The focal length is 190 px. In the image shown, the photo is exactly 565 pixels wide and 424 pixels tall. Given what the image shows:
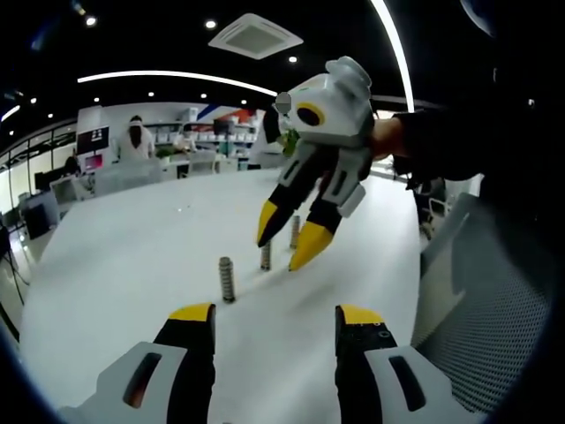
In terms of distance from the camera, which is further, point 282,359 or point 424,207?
point 424,207

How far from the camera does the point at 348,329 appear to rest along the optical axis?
0.08 m

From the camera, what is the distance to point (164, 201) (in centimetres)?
57.4

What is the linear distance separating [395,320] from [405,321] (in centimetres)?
1.4

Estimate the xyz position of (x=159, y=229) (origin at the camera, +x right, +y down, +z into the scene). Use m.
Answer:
(-0.282, 0.024, 0.367)

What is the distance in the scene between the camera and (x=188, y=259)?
0.900 ft

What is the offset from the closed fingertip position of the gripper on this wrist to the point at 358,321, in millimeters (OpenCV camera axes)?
(38, -3, -31)

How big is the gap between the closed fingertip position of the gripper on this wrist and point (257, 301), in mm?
105

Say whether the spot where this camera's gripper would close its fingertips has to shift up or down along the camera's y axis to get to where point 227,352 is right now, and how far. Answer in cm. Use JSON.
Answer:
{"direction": "down", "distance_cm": 6.5}

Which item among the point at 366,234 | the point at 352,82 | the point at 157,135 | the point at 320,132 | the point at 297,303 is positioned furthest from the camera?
the point at 157,135

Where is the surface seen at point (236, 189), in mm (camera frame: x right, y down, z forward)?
(-194, -126, 781)

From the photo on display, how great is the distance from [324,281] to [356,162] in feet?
0.55

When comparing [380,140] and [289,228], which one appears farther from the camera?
[289,228]

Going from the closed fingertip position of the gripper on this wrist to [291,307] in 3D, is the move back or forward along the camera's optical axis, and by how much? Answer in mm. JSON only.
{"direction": "forward", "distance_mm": 84}

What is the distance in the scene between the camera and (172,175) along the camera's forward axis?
2459 millimetres

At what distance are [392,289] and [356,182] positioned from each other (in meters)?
0.18

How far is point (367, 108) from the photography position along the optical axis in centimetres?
13.8

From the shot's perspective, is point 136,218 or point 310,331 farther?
point 136,218

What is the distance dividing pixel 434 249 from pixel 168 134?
4927 mm

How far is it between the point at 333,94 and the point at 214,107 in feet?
17.36

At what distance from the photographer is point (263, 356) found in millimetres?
137

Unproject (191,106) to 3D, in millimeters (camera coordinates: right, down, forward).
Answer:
(-2312, -2875, 3762)

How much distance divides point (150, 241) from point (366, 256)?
0.42 m

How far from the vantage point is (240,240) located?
35.2 centimetres

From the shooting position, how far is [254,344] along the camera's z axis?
0.15 metres

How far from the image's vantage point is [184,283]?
0.22m

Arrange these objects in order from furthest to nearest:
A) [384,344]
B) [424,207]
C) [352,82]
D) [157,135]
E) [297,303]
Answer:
[157,135], [424,207], [297,303], [352,82], [384,344]
